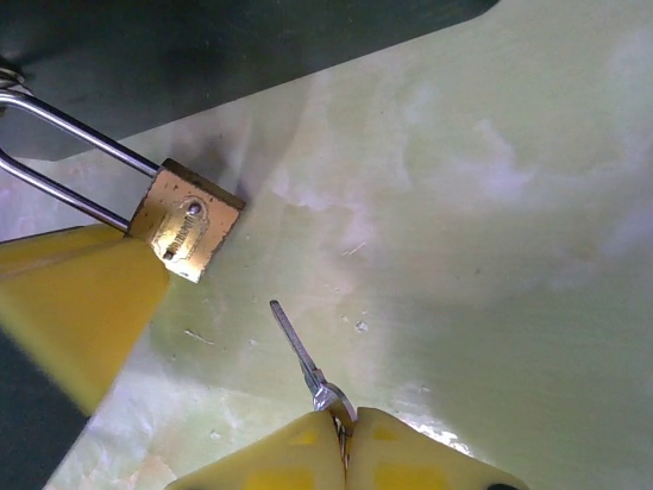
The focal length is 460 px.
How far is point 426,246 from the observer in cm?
10.3

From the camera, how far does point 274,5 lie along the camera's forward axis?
0.092 metres

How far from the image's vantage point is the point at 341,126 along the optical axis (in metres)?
0.118

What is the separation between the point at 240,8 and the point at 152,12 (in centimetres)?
1.7

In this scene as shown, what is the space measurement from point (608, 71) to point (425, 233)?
0.149 feet

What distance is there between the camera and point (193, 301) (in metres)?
0.161

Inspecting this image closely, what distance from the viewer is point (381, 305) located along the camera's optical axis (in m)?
0.111

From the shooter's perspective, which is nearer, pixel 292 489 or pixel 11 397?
pixel 292 489

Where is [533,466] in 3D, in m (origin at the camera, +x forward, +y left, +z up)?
(0.088, -0.040, -0.043)

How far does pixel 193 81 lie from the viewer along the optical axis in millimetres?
128

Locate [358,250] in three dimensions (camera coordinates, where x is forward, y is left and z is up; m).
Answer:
(0.115, -0.008, -0.001)

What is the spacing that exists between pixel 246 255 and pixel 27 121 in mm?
93

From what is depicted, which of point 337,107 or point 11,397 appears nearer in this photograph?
point 11,397

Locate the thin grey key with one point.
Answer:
[302,350]

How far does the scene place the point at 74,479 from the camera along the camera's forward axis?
0.756 feet

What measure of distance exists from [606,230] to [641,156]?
13 millimetres

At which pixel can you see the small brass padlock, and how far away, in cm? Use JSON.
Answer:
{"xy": [186, 233], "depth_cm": 13.5}

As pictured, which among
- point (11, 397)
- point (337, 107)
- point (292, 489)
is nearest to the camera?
point (292, 489)

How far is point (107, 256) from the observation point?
0.364 feet
